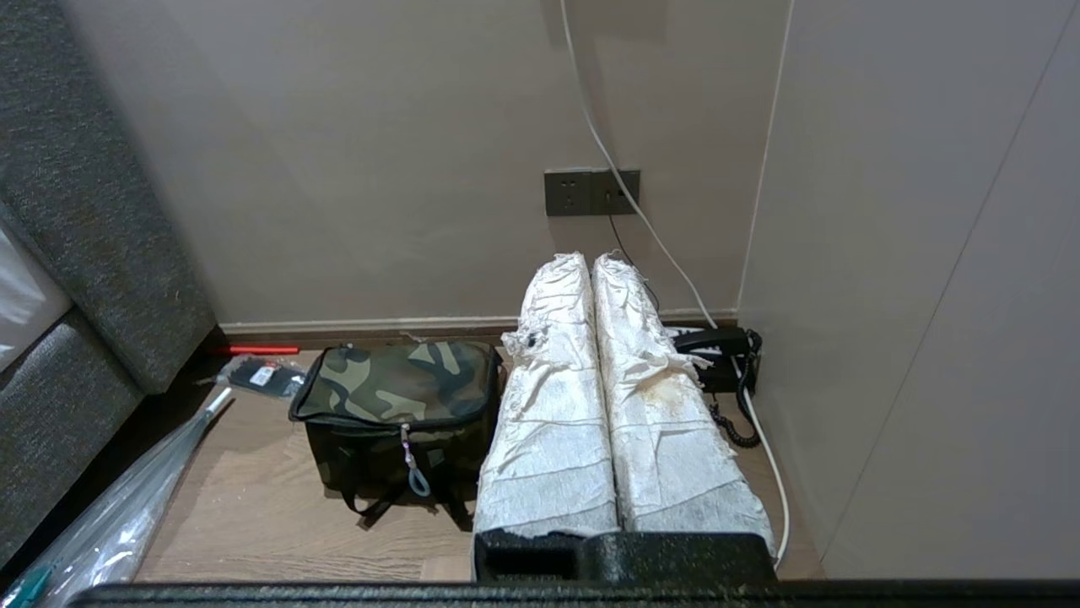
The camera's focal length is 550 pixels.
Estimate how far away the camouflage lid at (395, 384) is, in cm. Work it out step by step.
Physical size ≈ 30.5 cm
Opposite edges: (310, 384), (491, 384)
Size in the image = 491 - 310 = 181 px
Depth = focal length × physical size / size in the image = 550 × 30.5 / 181 = 92.7 cm
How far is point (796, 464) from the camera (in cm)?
86.5
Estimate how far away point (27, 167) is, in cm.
75.5
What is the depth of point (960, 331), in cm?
49.4
